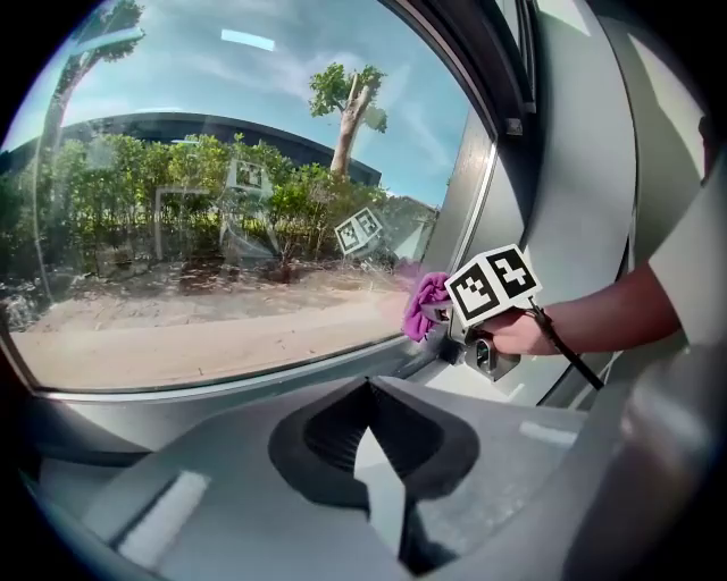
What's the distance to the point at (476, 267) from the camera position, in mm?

169 mm

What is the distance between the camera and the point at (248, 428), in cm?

4.7 cm

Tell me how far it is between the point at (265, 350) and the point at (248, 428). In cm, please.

38.0 cm

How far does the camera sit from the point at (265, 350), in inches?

14.3 in

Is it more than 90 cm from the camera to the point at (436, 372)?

No

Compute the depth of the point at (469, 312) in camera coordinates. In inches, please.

7.3 in

